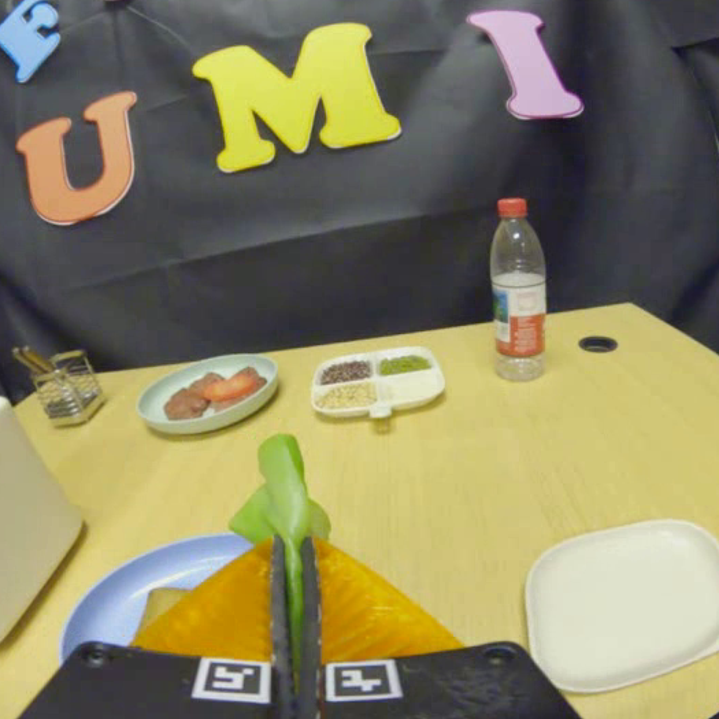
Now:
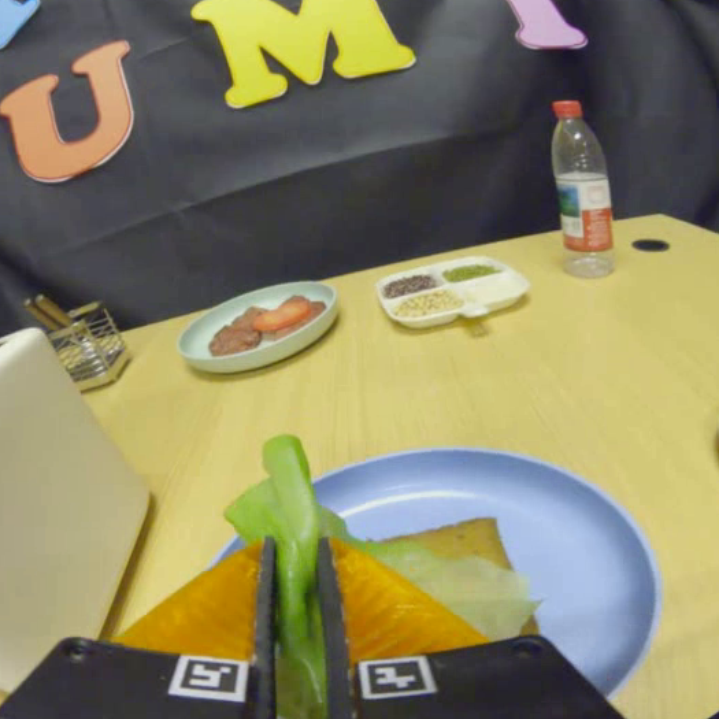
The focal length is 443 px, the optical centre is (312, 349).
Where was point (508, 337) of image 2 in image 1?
[406, 438]
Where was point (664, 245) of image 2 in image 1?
[612, 344]
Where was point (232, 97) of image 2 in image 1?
[223, 161]
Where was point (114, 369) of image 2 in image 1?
[88, 410]
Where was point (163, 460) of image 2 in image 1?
[102, 500]
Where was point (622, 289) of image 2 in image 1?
[540, 396]
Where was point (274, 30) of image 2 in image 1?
[267, 94]
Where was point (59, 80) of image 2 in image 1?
[71, 124]
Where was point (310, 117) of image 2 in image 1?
[294, 185]
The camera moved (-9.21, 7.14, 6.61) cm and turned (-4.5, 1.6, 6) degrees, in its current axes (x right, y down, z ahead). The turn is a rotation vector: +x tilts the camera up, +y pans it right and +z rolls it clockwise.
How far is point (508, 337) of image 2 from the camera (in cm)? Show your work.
Match in image 1: (406, 438)
Lens distortion: too large to triangulate
Depth ≈ 38.3 cm
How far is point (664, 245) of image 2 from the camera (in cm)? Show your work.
Match in image 1: (612, 344)
Lens distortion: too large to triangulate
Depth ≈ 46.1 cm
